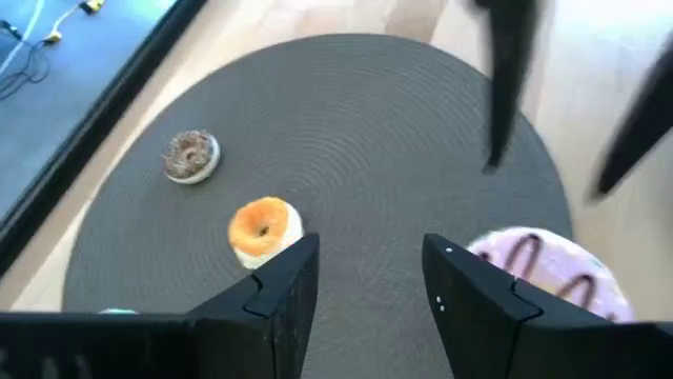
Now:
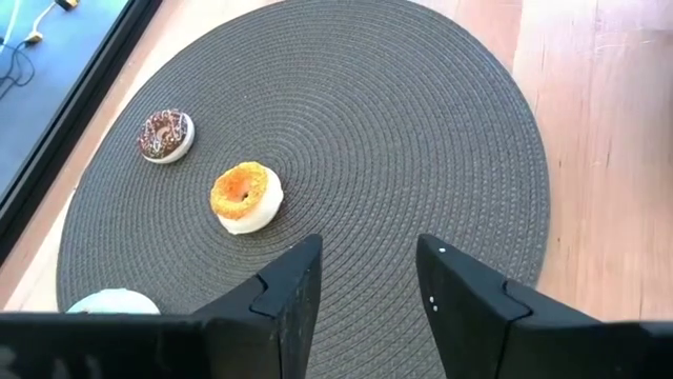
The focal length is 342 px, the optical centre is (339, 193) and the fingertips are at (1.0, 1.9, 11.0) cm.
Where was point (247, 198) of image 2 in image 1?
[266, 236]
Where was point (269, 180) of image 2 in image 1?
[290, 219]
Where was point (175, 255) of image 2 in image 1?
[187, 279]
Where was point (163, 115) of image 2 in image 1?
[191, 135]
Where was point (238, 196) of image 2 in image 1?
[257, 231]
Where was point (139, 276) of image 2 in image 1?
[148, 297]
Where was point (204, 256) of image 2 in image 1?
[216, 285]
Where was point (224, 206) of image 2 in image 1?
[242, 240]
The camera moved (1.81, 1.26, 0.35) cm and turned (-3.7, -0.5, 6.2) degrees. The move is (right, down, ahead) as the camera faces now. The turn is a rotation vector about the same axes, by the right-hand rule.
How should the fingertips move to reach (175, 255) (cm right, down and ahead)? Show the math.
In image 1: (187, 279)
Lens distortion: small
Corrected for the turn = (187, 279) rotated by (3.7, 0.5, -6.2) degrees = (202, 271)
Disparity in x = 202 - 175 = 27 px
Pixels from centre = 202 - 339 = -137 px
Depth = (focal length * move right - pixels from centre * move ahead) / disparity = (342 * 1.81 - (-137) * 0.35) / 27 = (619.02 - (-47.95)) / 27 = 666.97 / 27 = 24.7 cm
Right of the camera ≈ -12.0 cm
Down from the camera ≈ 4.5 cm
From the fingertips = (right, down, depth) - fingertips = (-12.0, 4.5, 24.7) - (1.0, 1.9, 11.0) = (-13.0, 2.6, 13.7) cm
Between the fingers? no
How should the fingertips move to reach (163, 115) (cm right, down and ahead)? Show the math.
In image 1: (191, 135)
Lens distortion: small
Corrected for the turn = (191, 135) rotated by (3.7, 0.5, -6.2) degrees = (186, 129)
Disparity in x = 186 - 163 = 23 px
Pixels from centre = 186 - 339 = -153 px
Depth = (focal length * move right - pixels from centre * move ahead) / disparity = (342 * 1.81 - (-153) * 0.35) / 23 = (619.02 - (-53.55)) / 23 = 672.57 / 23 = 29.2 cm
Right of the camera ≈ -15.2 cm
Down from the camera ≈ -6.8 cm
From the fingertips = (right, down, depth) - fingertips = (-15.2, -6.8, 29.2) - (1.0, 1.9, 11.0) = (-16.2, -8.7, 18.2) cm
Between the fingers? no
